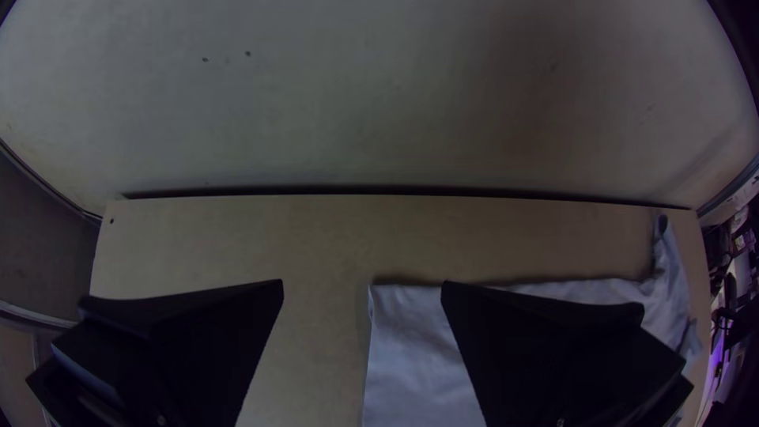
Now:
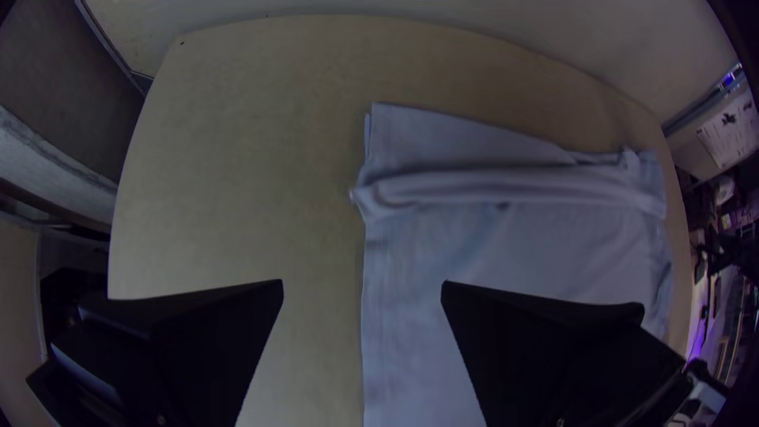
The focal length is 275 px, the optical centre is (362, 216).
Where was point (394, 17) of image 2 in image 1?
[398, 180]
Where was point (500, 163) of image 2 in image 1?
out of view
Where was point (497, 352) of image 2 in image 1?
on the gripper
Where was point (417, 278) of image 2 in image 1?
out of view
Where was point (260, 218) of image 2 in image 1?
out of view
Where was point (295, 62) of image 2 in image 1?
hidden
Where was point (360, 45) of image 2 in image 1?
[338, 275]
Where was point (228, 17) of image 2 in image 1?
[155, 181]
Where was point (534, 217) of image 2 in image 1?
out of view
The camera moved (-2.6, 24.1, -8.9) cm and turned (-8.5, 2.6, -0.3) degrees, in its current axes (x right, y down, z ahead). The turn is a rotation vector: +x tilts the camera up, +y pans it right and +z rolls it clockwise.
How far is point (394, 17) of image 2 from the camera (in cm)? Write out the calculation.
Same point in image 1: (398, 180)
Lens distortion: too large to triangulate
Depth ≈ 34.3 cm
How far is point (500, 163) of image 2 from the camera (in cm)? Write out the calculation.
Same point in image 1: out of view, so can't triangulate
Depth ≈ 27.1 cm
